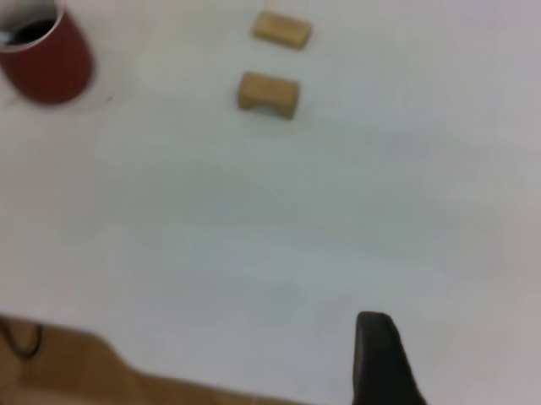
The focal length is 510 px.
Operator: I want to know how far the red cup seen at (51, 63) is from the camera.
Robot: 20.2 inches, roughly.
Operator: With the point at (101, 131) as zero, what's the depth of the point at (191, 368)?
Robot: Around -4.1 inches, I think.
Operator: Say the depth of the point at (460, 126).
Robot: Close to 21.4 inches.
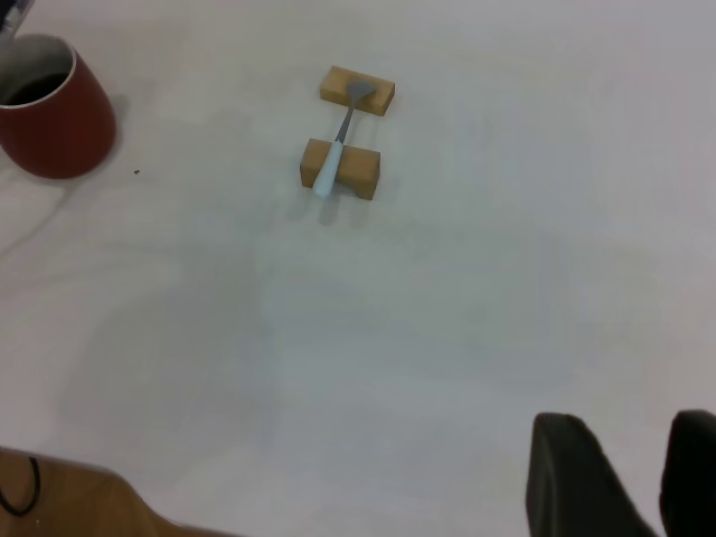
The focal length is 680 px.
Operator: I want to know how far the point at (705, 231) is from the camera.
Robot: 21.6 inches, roughly.
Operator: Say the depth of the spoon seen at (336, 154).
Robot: Close to 21.7 inches.
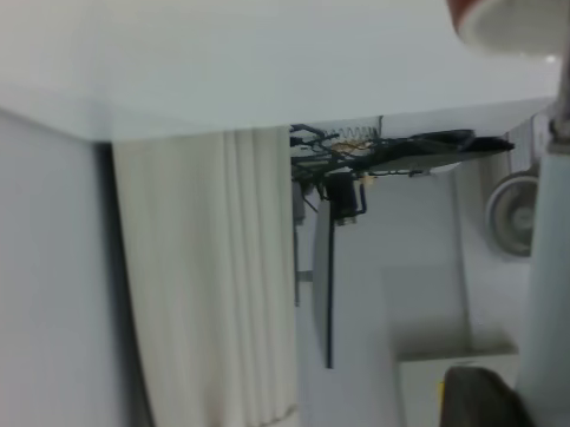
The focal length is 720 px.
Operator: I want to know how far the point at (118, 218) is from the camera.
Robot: 30.8 inches, roughly.
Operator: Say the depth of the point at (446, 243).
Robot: Close to 124.5 inches.
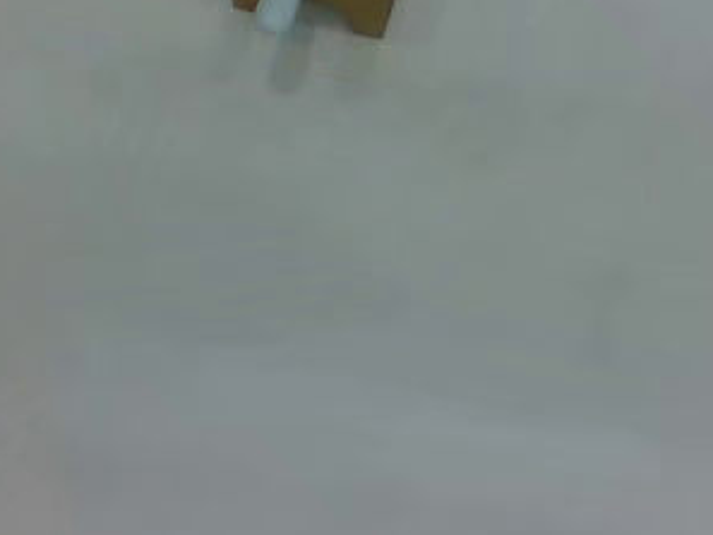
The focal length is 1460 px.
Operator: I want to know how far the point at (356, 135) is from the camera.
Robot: 21.3 inches, roughly.
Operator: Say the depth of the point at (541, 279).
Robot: Close to 20.3 inches.
